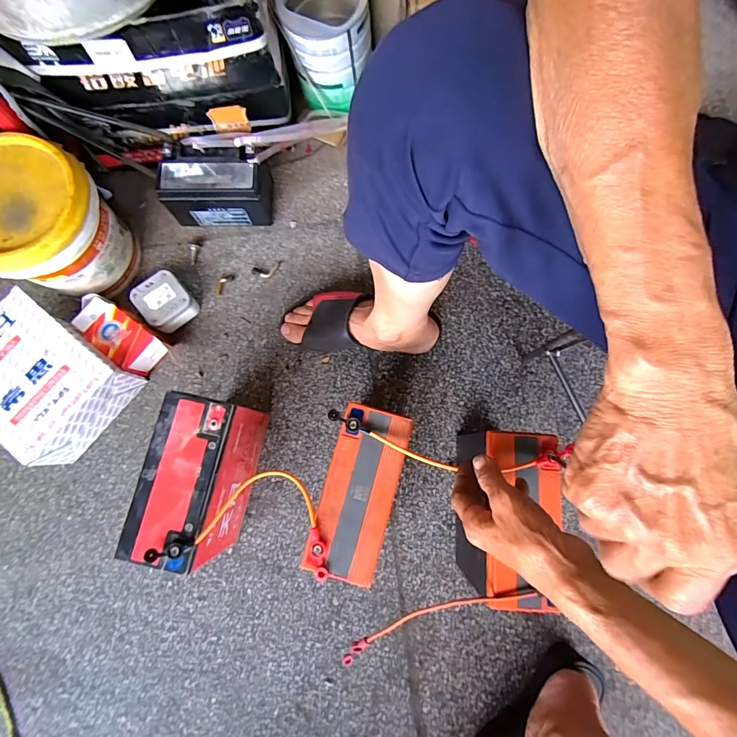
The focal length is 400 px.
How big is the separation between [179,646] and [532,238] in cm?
64.7

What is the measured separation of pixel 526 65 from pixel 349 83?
0.536 metres

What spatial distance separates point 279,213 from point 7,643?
0.719 metres

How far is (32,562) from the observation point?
1.843 ft

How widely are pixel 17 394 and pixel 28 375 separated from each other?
0.027m

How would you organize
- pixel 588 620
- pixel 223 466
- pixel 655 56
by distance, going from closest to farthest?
pixel 655 56 → pixel 588 620 → pixel 223 466

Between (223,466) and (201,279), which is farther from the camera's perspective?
(201,279)

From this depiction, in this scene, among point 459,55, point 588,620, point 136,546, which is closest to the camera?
point 459,55

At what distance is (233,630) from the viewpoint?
549 mm

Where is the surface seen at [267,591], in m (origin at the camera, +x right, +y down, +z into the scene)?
(-0.140, 0.308, 0.559)

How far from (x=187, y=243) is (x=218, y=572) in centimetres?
50.1

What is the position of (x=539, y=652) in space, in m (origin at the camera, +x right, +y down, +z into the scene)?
(0.231, 0.382, 0.544)

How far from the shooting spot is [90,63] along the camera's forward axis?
1.612 ft

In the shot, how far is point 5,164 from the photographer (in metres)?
0.489

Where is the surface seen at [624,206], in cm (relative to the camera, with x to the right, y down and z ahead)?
(11.1, -7.0, 17.6)

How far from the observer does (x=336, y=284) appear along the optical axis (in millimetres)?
646

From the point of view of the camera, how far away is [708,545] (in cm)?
17.9

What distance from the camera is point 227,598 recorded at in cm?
55.6

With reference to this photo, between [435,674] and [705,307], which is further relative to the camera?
[435,674]

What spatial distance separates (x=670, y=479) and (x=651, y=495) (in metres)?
0.011

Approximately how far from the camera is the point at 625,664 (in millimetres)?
237

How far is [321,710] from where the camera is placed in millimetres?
530
